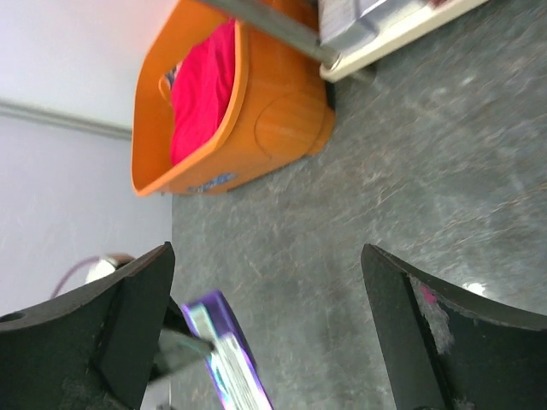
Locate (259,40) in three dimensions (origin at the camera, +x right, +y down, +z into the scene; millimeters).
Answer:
(-14, -180, 361)

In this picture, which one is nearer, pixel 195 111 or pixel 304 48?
pixel 304 48

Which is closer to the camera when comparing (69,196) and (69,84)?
(69,84)

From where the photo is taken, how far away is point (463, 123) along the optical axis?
0.321 metres

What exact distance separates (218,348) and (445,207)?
10.78 inches

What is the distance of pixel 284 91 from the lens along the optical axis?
1.260ft

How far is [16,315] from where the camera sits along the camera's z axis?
7.6cm

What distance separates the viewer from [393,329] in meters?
0.112

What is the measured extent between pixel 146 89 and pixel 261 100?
0.395 meters

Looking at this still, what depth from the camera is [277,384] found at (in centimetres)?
49.6

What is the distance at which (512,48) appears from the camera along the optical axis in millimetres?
294

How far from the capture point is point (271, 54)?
0.372 m

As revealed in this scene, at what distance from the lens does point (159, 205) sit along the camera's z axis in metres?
0.954

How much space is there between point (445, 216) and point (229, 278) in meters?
0.415

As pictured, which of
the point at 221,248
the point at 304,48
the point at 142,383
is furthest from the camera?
the point at 221,248

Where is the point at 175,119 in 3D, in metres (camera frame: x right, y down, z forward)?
(-0.179, -0.161, 0.619)

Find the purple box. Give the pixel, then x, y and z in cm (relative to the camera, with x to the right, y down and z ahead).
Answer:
(224, 354), at (-5.0, 15.8, 35.1)

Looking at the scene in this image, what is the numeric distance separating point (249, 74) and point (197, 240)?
0.483 m
